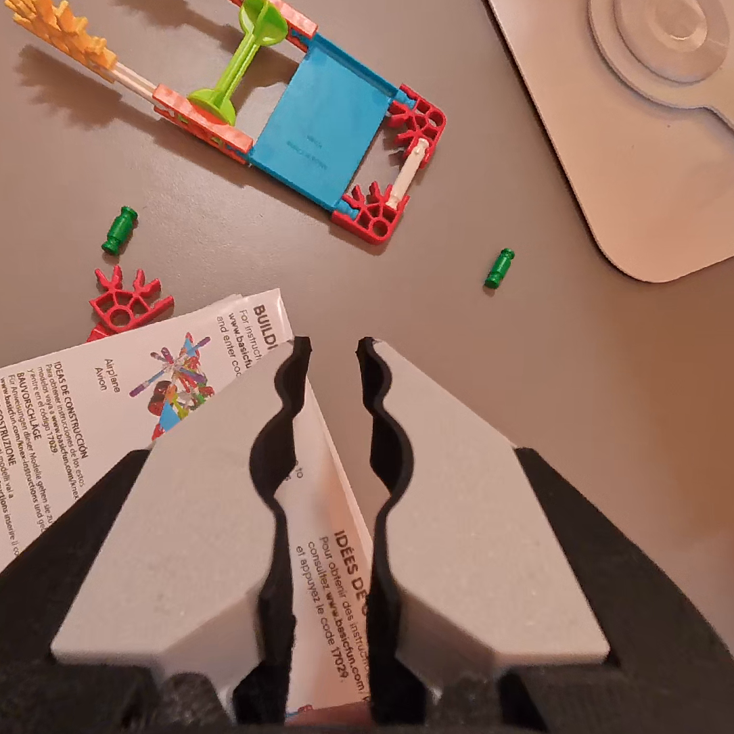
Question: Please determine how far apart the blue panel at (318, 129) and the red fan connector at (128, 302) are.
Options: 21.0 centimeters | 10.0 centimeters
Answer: 10.0 centimeters

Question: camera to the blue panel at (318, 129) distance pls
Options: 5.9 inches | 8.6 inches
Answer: 8.6 inches

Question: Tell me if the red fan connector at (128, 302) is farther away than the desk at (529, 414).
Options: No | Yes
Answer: No

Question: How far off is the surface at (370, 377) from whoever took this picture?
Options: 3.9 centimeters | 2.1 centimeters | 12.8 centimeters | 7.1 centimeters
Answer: 12.8 centimeters

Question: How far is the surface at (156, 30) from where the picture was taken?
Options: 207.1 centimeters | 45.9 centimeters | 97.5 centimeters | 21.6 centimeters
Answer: 21.6 centimeters

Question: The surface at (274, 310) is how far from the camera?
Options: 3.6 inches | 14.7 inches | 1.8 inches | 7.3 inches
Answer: 7.3 inches

